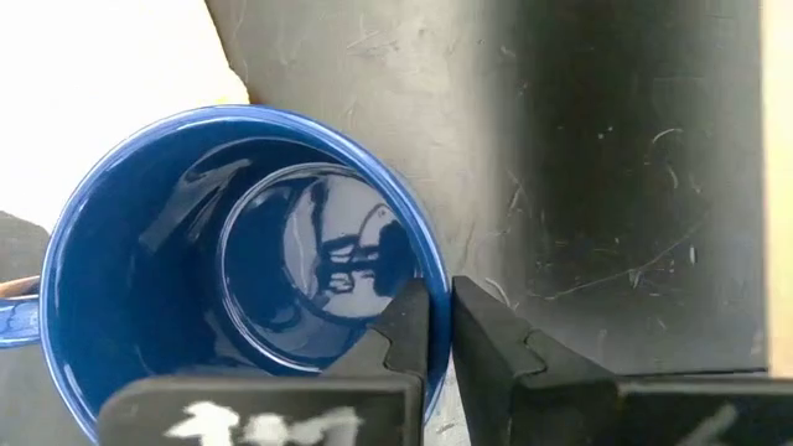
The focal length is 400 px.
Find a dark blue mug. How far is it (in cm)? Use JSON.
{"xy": [240, 242], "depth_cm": 16.6}
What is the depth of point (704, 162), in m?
0.242
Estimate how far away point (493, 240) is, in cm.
24.2
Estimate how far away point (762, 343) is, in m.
0.241
